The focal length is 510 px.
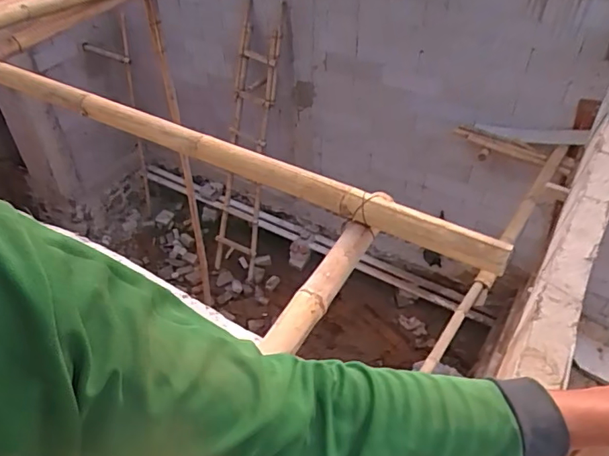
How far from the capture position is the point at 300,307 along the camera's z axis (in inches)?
40.98

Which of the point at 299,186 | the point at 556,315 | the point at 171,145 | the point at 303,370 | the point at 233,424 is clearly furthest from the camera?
the point at 556,315

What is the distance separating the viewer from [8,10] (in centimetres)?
190.9

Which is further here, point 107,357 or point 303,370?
point 303,370

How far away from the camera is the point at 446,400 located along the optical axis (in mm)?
401

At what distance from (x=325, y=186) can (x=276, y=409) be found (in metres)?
0.89

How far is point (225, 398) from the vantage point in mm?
316

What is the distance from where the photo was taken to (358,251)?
1148 millimetres

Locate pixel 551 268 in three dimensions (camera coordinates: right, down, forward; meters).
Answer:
(0.861, 0.142, 1.856)

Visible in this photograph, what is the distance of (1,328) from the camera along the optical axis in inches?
8.22

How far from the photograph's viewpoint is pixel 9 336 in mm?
212

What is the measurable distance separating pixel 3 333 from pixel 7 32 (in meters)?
2.20

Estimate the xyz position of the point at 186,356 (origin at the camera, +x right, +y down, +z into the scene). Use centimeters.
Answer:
(-7.1, 7.8, 30.4)

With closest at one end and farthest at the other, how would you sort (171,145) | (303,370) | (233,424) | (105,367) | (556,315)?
(105,367)
(233,424)
(303,370)
(171,145)
(556,315)

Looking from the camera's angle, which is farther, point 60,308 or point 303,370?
point 303,370

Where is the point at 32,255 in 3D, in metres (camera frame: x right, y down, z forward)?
(-0.123, 0.013, 0.223)

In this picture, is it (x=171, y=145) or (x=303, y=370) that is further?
(x=171, y=145)

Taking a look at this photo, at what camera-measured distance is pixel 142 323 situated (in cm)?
28.4

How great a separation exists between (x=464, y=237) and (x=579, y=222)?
3.867ft

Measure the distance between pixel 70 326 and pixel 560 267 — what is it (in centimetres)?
189.3

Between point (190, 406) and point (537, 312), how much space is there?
5.326 ft

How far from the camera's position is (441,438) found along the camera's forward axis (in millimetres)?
392

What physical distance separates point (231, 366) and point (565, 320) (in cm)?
159.3
